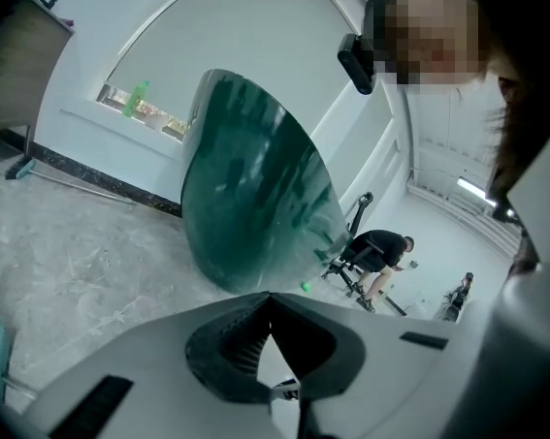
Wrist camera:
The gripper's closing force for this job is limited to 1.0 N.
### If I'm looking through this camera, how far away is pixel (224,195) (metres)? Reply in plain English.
Roughly 0.36 m.

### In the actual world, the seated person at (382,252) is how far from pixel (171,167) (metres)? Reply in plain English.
My estimate is 2.04 m.

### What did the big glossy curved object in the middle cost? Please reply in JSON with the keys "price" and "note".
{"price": null, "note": "The photo doesn't show what it cost, so I can't tell."}

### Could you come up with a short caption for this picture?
Shiny dark green object before a gripper

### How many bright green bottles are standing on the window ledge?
There is one bright green bottle on the ledge.

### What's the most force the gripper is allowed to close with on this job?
The closing force is limited to 1.0 N.

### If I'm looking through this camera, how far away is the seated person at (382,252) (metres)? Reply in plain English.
Around 1.40 m.

